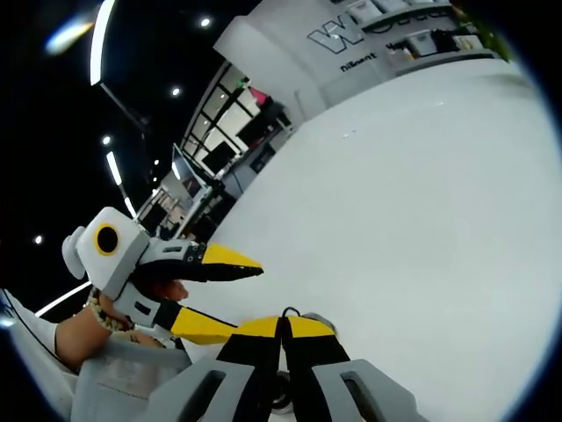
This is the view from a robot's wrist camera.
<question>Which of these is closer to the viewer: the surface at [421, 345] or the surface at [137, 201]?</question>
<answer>The surface at [421, 345].</answer>
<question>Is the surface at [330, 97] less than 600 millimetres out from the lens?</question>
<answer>No.</answer>
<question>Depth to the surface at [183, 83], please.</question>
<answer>Roughly 2153 millimetres.</answer>
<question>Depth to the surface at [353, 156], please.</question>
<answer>Roughly 324 millimetres.</answer>
